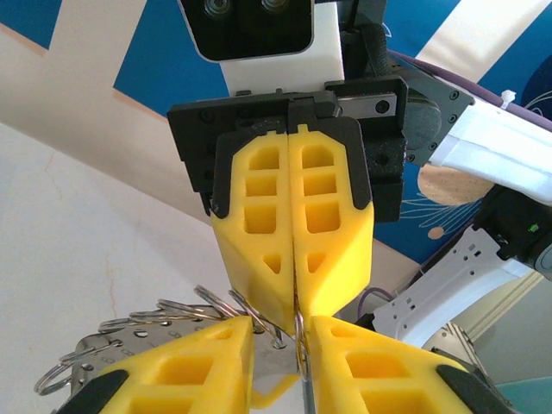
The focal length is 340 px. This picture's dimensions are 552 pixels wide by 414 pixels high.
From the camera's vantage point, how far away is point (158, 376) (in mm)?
65

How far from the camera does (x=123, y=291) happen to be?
46.1cm

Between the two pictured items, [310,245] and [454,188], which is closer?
[310,245]

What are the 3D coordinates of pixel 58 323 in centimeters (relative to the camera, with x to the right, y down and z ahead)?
(-24.9, 13.3, 38.2)

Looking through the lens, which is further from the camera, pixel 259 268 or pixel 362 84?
pixel 362 84

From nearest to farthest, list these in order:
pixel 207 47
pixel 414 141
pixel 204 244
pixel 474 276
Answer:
pixel 207 47 < pixel 414 141 < pixel 474 276 < pixel 204 244

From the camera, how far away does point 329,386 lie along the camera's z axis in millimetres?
63

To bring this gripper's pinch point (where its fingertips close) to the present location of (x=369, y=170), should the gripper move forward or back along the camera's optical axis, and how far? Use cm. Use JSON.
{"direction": "forward", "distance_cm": 6.1}

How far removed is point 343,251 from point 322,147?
0.129 feet

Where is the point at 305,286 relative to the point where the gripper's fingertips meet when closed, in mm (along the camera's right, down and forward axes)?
(6, -13, -3)

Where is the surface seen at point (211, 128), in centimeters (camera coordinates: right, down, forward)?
(-2.7, -3.3, 14.2)

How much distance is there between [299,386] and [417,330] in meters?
0.196

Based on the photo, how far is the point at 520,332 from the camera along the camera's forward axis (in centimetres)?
176.2

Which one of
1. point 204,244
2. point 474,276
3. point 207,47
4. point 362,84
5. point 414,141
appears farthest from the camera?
point 204,244

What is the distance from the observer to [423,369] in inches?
2.46

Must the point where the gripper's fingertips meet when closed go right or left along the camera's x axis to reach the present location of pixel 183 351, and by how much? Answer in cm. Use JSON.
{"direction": "left", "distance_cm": 2.1}

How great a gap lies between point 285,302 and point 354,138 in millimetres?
60

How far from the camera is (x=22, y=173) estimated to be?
50.9 cm

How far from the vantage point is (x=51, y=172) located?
1.780 ft

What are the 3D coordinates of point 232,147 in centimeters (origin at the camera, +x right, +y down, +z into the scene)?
(-1.6, -2.1, 12.0)

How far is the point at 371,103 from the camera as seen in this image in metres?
0.144

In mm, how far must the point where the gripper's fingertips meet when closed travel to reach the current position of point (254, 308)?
18

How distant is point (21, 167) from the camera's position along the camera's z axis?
51.6cm

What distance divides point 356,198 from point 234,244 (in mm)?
39

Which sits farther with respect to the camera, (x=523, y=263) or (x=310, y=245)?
(x=523, y=263)

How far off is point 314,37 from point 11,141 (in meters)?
0.607

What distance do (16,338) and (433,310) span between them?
0.478 metres
